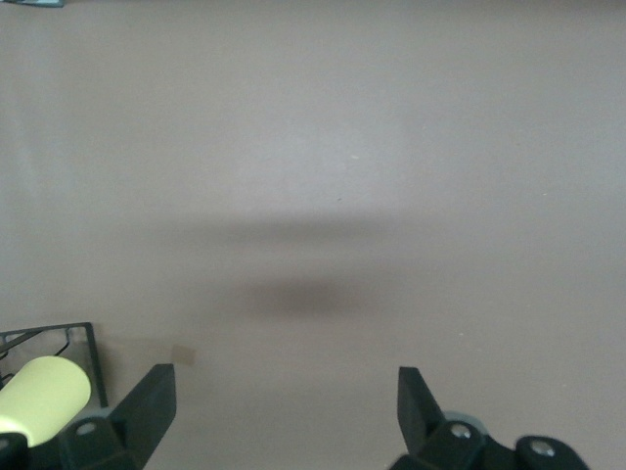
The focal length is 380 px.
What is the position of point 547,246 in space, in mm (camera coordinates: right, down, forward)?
(287, 12, 464)

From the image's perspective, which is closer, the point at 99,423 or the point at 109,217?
the point at 99,423

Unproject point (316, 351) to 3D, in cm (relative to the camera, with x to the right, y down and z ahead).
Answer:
(0.1, 14.5, 48.0)

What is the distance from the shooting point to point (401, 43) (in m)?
0.436

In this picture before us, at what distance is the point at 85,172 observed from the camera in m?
0.453

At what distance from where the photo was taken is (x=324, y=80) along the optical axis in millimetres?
441

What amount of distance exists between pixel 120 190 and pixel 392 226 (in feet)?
1.091

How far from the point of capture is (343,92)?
1.452 ft

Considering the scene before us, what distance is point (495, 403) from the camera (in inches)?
19.24

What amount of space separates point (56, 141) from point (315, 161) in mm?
311

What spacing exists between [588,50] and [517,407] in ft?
1.465

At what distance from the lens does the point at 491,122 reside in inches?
17.59

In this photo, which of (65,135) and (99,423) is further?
(65,135)

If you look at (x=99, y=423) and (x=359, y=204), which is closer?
(x=99, y=423)

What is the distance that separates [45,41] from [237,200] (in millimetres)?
285

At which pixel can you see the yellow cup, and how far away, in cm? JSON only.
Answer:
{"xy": [45, 393], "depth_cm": 37.3}

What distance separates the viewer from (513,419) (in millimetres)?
491

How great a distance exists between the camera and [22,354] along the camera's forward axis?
0.481 meters
